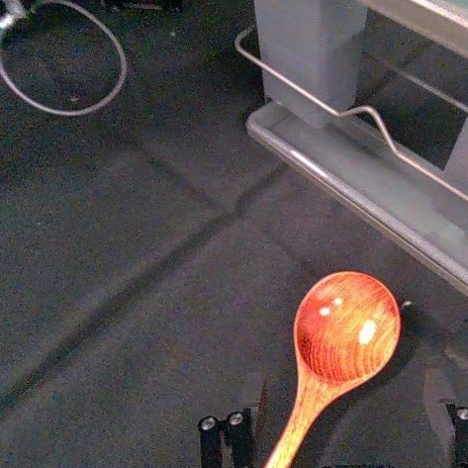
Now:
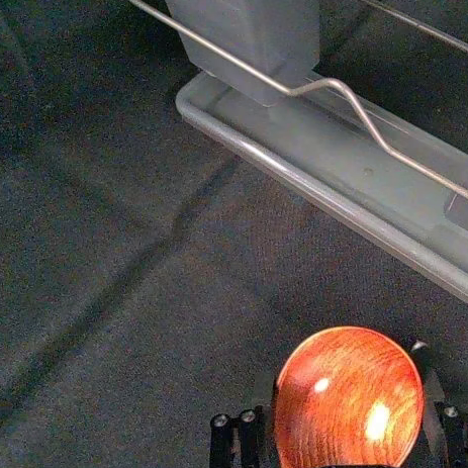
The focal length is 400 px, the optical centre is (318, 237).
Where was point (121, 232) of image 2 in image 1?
[198, 206]
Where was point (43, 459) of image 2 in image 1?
[128, 351]
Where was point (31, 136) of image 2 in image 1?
[139, 135]
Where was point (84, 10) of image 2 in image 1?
[183, 54]
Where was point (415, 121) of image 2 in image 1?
[418, 154]
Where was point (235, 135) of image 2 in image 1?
[288, 147]
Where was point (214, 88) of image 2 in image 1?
[276, 115]
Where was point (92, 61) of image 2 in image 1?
[186, 89]
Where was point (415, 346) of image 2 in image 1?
[404, 304]
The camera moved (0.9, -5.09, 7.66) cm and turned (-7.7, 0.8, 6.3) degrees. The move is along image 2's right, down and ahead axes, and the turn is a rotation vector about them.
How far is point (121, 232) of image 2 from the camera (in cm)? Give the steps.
Same point in image 1: (198, 206)
Lens distortion: small
With the camera's turn undone = (198, 206) rotated by (7.7, -0.8, -6.3) degrees = (184, 165)
Shift in y = 165 − 232 = -67 px
Pixels from centre = 165 − 237 = -72 px
Depth = (focal length × move down − pixels from centre × move ahead) / shift = (400 × (-5.09) − (-72) × 7.66) / (-67) = (-2036 − (-551.52)) / (-67) = -1484.48 / (-67) = 22.2 cm
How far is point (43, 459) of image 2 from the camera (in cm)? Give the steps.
Same point in image 1: (128, 351)
Lens distortion: small
With the camera's turn undone = (128, 351) rotated by (7.7, -0.8, -6.3) degrees = (138, 315)
Shift in y = 315 − 459 = -144 px
Pixels from centre = 315 − 237 = 78 px
Depth = (focal length × move down − pixels from centre × move ahead) / shift = (400 × (-5.09) − 78 × 7.66) / (-144) = (-2036 − 597.48) / (-144) = -2633.48 / (-144) = 18.3 cm
